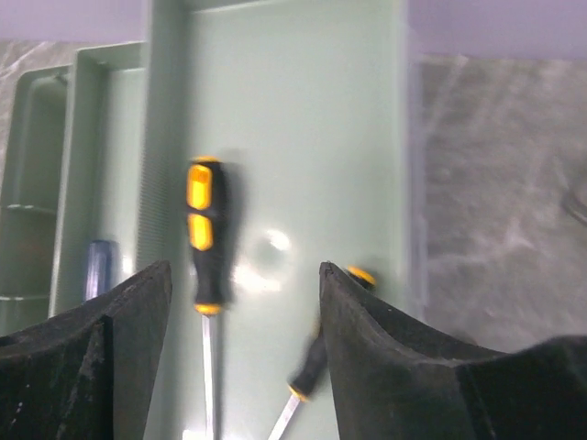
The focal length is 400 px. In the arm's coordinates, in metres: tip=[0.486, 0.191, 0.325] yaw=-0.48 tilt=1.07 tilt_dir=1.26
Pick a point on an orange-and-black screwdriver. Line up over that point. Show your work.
Orange-and-black screwdriver: pixel (203, 234)
Going straight down, the gripper lands at: (306, 276)
Error right in the image ≈ -0.062 m
Error up in the image ≈ 0.028 m
Image right, in the arm's axes = (cos(yaw), sin(yaw)) = (cos(-0.48), sin(-0.48)) = (0.887, -0.462)
Image up, in the arm's axes = (-sin(yaw), cos(yaw)) = (0.462, 0.887)
Move = error right × image right + error up × image up = -0.062 × (0.887, -0.462) + 0.028 × (0.462, 0.887) = (-0.042, 0.053) m
Goal = tip + move = (0.486, 0.191) + (-0.042, 0.053) = (0.444, 0.244) m
Distance to move = √((-0.042)² + 0.053²) = 0.068 m
Already lined up (within 0.02 m)? 0.068 ≥ 0.02, so no
